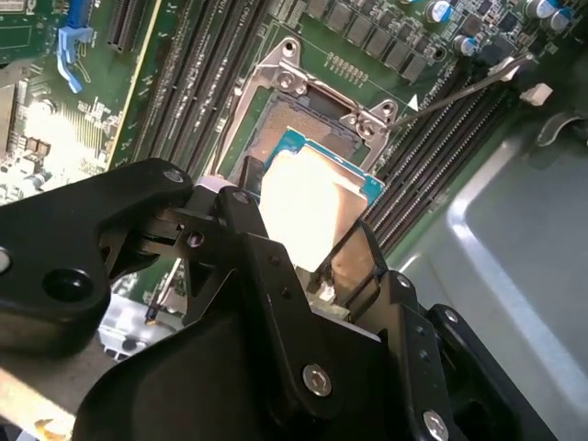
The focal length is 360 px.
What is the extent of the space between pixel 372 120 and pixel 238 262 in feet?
0.40

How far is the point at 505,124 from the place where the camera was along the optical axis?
0.18 m

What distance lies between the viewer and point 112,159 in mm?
160

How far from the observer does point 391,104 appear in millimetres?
177

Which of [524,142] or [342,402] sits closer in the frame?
[342,402]

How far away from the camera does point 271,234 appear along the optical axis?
0.479 feet

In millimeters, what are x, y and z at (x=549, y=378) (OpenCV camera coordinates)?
(87, 54, 122)

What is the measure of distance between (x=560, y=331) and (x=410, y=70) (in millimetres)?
122

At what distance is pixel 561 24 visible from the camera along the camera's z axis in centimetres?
15.4

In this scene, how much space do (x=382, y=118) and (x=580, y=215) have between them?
0.09 m

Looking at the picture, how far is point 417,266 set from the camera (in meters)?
0.21

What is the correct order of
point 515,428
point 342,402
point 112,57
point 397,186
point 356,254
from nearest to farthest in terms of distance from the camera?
point 342,402 → point 515,428 → point 356,254 → point 112,57 → point 397,186

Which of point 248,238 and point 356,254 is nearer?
point 248,238

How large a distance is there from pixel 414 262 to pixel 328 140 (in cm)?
9.0

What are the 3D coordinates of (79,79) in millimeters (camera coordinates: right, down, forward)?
(-103, -67, 172)

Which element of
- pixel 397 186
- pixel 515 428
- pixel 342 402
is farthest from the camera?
pixel 397 186

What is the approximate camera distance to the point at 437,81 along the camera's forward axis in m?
0.17

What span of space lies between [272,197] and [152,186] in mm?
54

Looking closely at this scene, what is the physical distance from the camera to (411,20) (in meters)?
0.16

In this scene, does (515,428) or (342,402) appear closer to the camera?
(342,402)

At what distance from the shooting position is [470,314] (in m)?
0.16

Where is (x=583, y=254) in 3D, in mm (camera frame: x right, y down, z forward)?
(107, 13, 132)

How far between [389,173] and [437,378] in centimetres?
13.0
